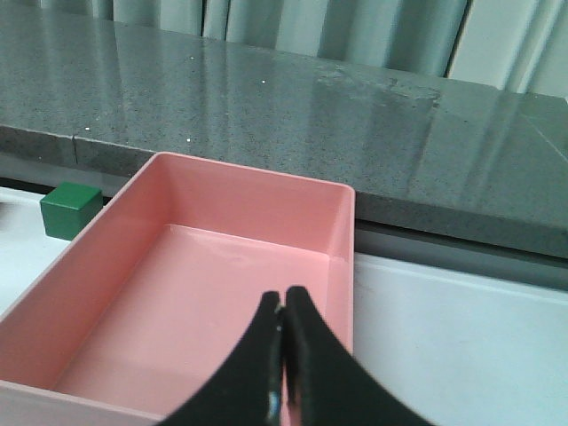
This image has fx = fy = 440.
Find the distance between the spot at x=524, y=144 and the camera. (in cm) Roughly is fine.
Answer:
74 cm.
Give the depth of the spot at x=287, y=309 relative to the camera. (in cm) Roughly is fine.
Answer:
10 cm.
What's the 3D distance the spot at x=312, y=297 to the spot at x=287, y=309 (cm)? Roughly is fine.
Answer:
40 cm.
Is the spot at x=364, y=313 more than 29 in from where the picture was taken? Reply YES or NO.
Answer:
NO.
